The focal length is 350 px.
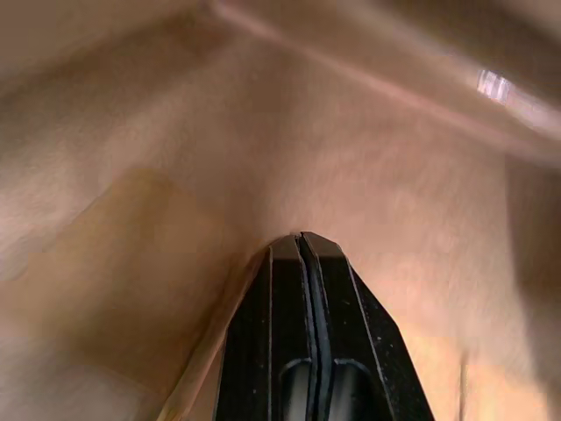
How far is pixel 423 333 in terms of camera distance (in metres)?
0.10

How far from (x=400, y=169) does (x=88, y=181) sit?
3.72 inches

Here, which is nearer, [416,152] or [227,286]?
[227,286]

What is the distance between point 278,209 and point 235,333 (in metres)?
0.05

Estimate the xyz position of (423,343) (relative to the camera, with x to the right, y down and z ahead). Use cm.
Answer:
(4.3, 3.9, 9.9)

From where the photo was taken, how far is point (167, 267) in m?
0.09

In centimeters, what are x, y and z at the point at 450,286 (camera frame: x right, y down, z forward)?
(5.5, 2.4, 10.7)

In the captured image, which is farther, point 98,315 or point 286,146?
point 286,146

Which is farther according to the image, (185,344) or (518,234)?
(518,234)

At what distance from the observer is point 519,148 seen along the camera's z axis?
129 mm

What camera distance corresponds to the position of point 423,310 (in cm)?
10.3

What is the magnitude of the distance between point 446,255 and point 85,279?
10.3cm

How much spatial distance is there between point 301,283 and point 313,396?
0.067ft

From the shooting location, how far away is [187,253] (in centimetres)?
8.8

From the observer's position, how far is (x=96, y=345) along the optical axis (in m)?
0.07

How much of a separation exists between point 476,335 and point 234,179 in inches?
3.37

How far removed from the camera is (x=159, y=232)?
88mm

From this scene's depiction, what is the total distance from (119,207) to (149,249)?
1.4cm

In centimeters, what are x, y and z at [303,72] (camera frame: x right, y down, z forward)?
(1.0, -4.7, 11.9)

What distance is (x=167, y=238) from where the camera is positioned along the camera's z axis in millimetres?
89

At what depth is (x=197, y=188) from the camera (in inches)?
3.83
